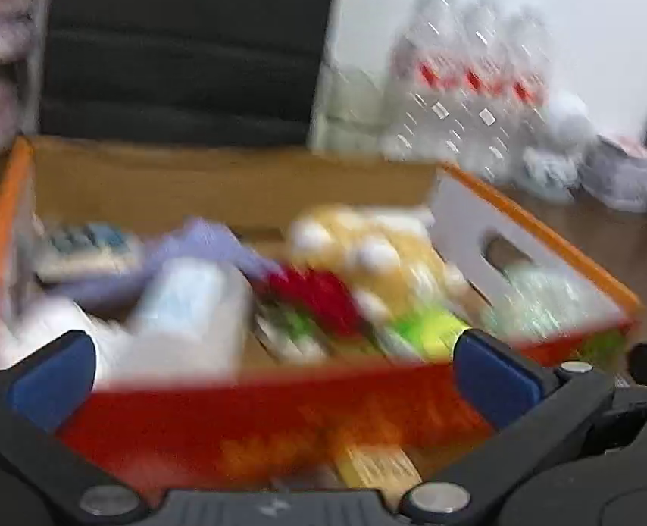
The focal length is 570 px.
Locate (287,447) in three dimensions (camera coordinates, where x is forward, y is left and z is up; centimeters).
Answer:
(22.0, 1.3, -7.5)

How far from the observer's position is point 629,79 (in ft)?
2.33

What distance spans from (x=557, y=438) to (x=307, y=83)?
455 millimetres

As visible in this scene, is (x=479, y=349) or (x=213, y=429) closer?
(x=479, y=349)

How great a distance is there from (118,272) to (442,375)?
0.638 feet

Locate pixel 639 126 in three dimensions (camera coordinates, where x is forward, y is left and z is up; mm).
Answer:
(758, -493, 194)

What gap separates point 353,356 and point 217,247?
116 millimetres

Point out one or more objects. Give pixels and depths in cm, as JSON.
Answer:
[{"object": "green pack", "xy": [423, 329], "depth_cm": 32.0}, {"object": "yellow plush", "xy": [370, 253], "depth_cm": 30.4}, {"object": "box", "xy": [279, 416], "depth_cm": 20.6}]

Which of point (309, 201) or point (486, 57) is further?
point (486, 57)

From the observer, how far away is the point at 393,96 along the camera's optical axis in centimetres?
60.7

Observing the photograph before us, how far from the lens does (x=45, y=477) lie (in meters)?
0.06

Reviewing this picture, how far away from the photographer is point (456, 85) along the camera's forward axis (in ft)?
1.95

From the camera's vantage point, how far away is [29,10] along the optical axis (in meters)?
0.42

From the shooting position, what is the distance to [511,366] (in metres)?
0.11

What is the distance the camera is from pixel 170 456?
19.9cm

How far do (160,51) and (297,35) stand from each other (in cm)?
12.1

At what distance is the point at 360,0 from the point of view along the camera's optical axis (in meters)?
0.57
